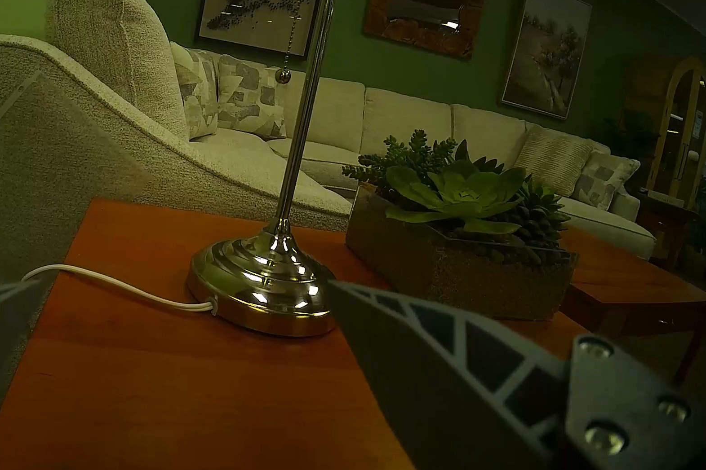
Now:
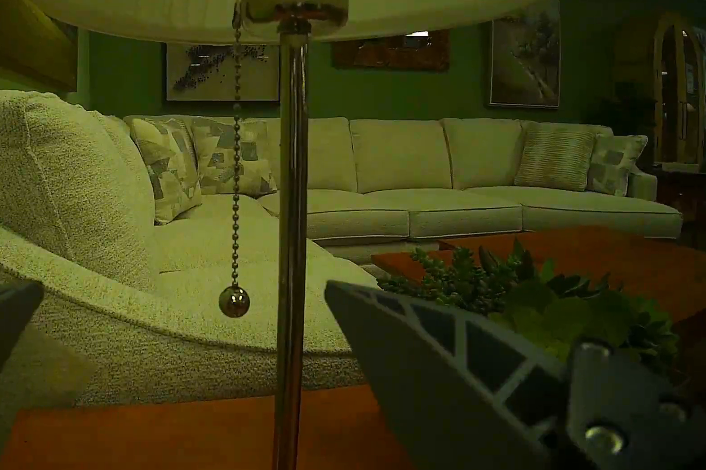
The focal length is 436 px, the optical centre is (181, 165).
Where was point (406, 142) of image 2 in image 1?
[414, 118]
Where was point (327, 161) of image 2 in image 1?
[338, 120]
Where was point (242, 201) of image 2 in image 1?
[253, 139]
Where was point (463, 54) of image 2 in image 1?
[487, 48]
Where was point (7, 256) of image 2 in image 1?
[100, 92]
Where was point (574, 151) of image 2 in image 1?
[569, 160]
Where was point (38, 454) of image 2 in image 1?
[111, 216]
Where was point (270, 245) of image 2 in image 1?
[273, 172]
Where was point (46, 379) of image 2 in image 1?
[114, 182]
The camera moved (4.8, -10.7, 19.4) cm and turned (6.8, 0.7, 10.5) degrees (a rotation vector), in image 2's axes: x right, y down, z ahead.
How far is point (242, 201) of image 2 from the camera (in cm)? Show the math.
Same point in image 1: (253, 139)
Lens distortion: small
Without the rotation = (253, 139) rotated by (-6.8, -0.7, -10.5) degrees = (246, 178)
Disparity in y = 178 - 201 = -23 px
Pixels from centre = 178 - 165 = 13 px
Depth = (focal length * move down - pixels from centre * move ahead) / disparity = (436 * (-10.7) - 13 * 19.4) / (-23) = (-4665.2 - 252.2) / (-23) = -4917.4 / (-23) = 213.8 cm
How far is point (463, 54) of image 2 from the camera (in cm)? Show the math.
Same point in image 1: (487, 48)
Lens distortion: too large to triangulate
Depth ≈ 295.1 cm
